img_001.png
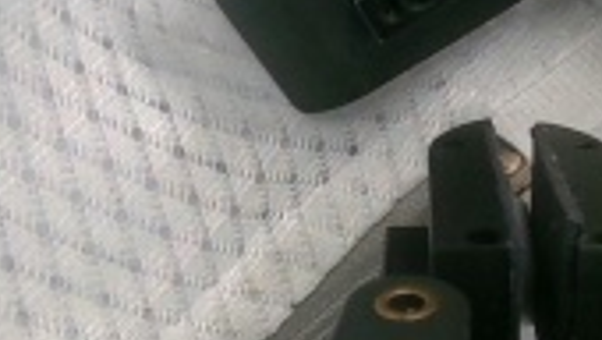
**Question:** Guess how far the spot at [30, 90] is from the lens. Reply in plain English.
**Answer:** Roughly 14.3cm.

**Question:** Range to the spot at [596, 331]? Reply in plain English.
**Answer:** The camera is 7.7cm from the spot at [596, 331].

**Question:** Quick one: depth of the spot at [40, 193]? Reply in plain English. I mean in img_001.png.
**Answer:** It's about 13.7cm away.

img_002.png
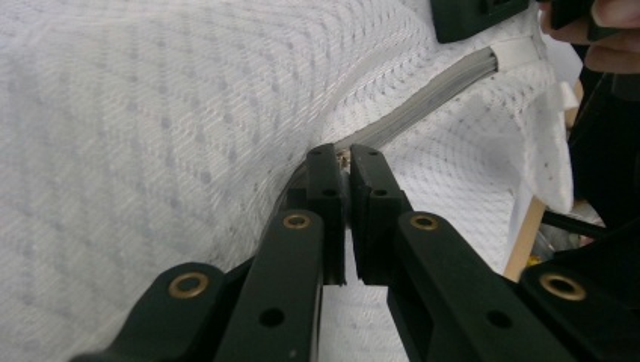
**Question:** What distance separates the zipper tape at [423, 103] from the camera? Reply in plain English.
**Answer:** Approximately 15.2cm.

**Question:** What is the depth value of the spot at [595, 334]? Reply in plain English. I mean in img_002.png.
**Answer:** It's about 5.0cm away.

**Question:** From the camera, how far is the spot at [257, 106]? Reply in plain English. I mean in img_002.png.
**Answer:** Around 11.9cm.

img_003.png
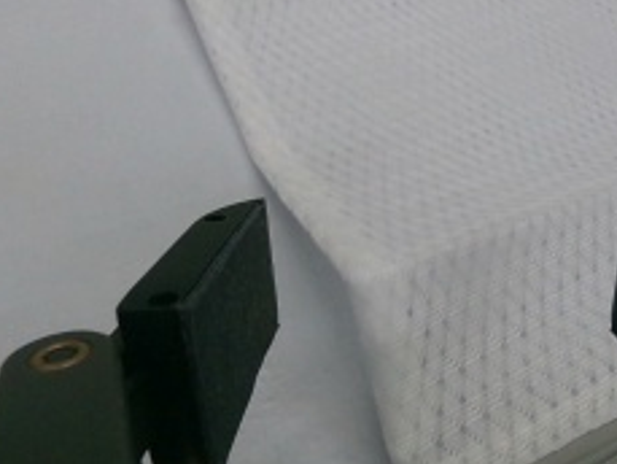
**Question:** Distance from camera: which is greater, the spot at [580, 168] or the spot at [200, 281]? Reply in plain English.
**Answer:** The spot at [580, 168] is more distant.

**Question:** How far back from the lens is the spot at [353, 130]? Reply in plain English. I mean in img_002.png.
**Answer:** It's 13.0cm away.

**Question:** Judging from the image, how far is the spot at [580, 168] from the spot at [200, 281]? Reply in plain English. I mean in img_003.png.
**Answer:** About 17.5cm apart.

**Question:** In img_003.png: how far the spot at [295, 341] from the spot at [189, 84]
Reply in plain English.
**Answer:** It's about 10.5cm.

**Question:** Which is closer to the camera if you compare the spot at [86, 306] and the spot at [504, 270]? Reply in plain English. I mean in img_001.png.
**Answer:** Should be the spot at [504, 270].

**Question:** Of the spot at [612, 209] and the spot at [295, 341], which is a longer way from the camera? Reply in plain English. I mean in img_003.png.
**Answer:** The spot at [612, 209] lies farther out.

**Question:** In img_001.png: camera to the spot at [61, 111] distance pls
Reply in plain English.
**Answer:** Maybe 14.3cm.

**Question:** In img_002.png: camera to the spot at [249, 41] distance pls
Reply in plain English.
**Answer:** Looks like 12.6cm.

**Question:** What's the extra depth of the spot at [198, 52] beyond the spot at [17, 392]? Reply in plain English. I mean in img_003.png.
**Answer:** About 15.3cm.

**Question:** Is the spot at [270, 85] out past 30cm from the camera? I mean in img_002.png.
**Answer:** No.

